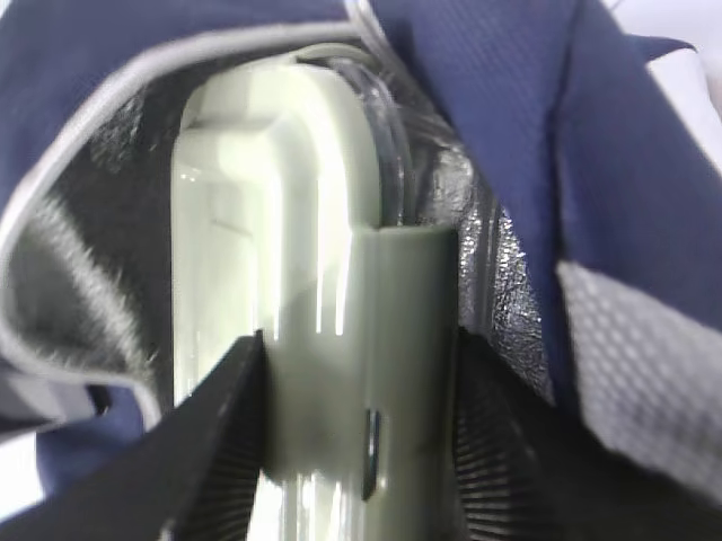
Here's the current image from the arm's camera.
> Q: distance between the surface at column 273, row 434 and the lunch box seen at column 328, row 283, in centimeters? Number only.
3
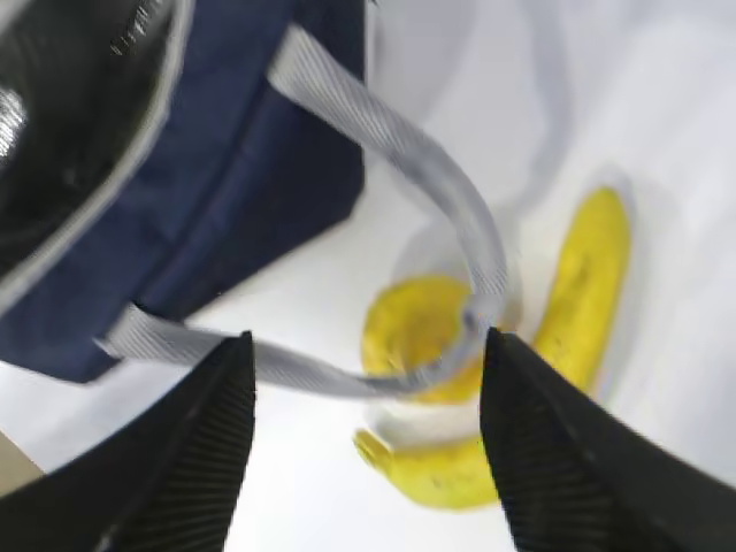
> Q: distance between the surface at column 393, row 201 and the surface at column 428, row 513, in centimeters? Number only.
19
